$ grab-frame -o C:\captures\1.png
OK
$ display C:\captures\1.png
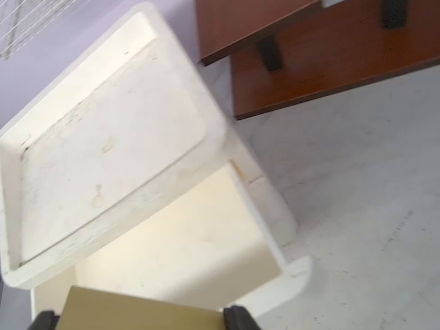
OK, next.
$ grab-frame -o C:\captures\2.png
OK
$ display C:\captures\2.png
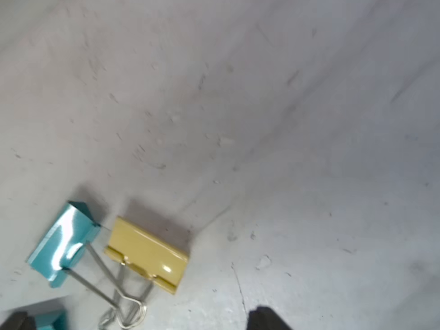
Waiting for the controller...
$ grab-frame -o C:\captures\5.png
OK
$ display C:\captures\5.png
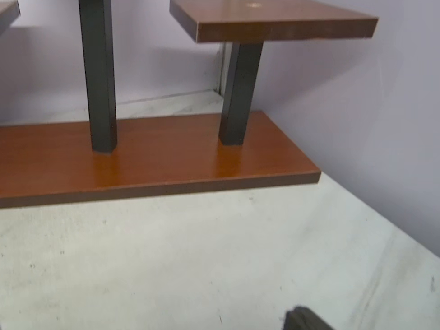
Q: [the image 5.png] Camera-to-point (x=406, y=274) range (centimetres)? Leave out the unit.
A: 29.5
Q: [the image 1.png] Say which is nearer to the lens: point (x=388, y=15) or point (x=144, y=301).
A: point (x=144, y=301)
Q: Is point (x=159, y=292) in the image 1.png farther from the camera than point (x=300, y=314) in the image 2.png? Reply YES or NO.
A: YES.
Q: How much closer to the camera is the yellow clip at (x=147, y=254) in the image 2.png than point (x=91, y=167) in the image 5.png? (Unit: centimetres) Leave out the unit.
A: 12.7
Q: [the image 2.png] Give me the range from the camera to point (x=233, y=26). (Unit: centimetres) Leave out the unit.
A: 20.5
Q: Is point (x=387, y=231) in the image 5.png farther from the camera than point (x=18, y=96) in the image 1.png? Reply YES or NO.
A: NO.
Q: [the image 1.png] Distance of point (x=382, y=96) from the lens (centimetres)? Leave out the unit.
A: 48.1
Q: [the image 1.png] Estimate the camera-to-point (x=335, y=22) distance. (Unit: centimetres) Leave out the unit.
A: 53.7
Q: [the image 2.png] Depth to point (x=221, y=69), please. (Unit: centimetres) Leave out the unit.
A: 20.5
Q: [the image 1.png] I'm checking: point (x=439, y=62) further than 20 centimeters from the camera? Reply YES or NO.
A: YES.
